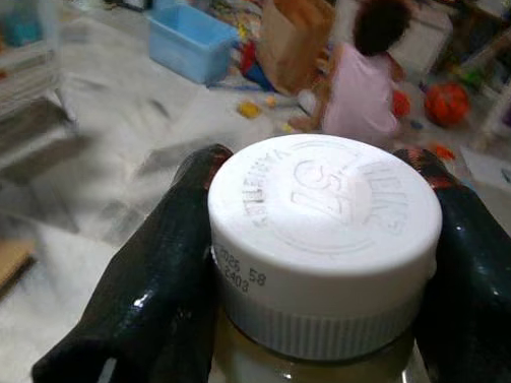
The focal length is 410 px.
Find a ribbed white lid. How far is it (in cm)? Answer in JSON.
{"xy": [324, 231], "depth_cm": 6.0}
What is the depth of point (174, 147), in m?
1.22
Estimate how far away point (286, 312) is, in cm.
5.9
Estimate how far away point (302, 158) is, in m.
0.07
